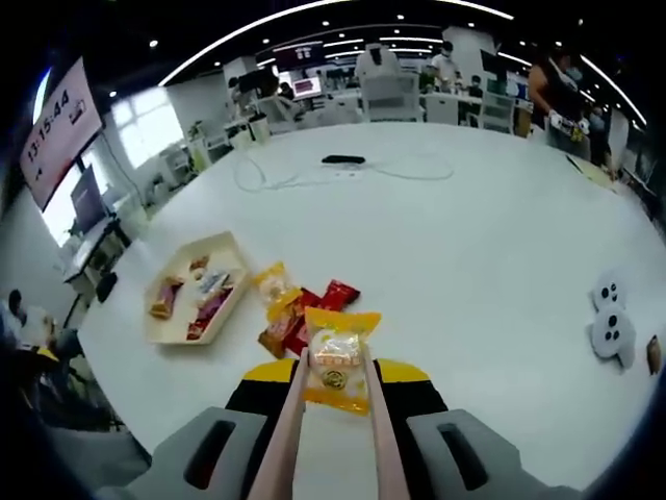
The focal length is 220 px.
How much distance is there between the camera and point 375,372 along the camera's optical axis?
87 millimetres

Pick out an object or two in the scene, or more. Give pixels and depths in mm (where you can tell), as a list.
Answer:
- cream hexagonal tray (172, 333): 237 mm
- snack (338, 358): 119 mm
- yellow packet (276, 284): 252 mm
- black cable (343, 160)
- white table (489, 240): 267 mm
- red packet (325, 305)

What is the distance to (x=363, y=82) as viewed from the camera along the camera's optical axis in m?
1.249

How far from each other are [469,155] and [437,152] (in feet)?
0.318

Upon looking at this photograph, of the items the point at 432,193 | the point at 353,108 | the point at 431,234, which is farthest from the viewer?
the point at 353,108

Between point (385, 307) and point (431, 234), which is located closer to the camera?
point (385, 307)

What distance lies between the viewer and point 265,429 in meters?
0.050

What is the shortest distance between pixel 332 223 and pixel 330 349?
25.2 cm

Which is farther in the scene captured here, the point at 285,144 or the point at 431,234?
the point at 285,144

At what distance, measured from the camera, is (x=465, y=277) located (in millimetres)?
234

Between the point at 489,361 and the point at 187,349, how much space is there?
1.148 ft

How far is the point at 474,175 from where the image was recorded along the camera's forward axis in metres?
0.402

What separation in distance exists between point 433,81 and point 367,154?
284.6 cm

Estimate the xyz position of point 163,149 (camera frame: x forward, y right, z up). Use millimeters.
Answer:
(3314, -3810, 2426)

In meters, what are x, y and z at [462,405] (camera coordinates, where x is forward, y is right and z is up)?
(0.141, 0.112, -0.130)

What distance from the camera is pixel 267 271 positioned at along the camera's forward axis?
0.905 feet

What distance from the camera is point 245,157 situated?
0.781 m

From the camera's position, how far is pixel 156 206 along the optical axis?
3.078 m
